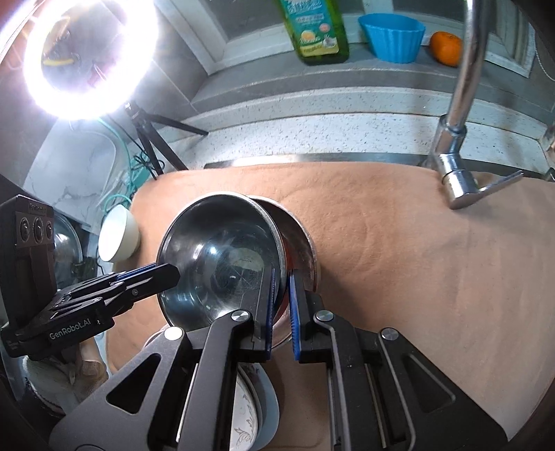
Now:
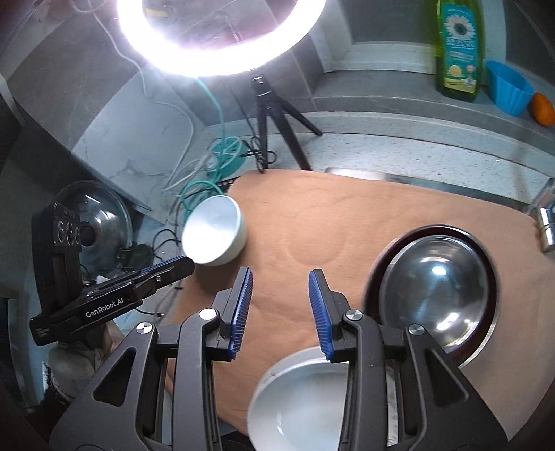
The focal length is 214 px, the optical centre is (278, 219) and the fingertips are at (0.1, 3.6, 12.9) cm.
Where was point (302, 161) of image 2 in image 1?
[178, 163]
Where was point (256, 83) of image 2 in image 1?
[128, 109]
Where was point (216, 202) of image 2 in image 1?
[114, 212]
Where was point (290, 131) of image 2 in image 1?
[163, 142]
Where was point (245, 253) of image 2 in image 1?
[141, 250]
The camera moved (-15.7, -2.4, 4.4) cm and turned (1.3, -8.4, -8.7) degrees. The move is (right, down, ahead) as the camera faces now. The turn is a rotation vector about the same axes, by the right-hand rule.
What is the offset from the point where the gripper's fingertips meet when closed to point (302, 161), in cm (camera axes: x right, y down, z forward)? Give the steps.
Match in image 1: (178, 163)
Lens distortion: too large to triangulate
Depth ≈ 33.9 cm
Right of the camera ≈ 4.0 cm
Down from the camera ≈ -9.5 cm
From the fingertips = (right, down, depth) − fingertips = (4.0, -9.5, 33.9) − (0.1, 3.6, 12.9) = (3.9, -13.1, 21.0) cm
Would closing now pinch that exact spot? no
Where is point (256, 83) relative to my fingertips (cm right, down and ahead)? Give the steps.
Match in image 1: (128, 109)
Lens distortion: too large to triangulate
Depth ≈ 26.2 cm
Right of the camera ≈ -3.2 cm
Down from the camera ≈ -19.5 cm
From the fingertips = (right, down, depth) − fingertips = (-3.2, -19.5, 26.2) − (0.1, 3.6, 12.9) = (-3.3, -23.1, 13.3) cm
Would closing now pinch that exact spot? no
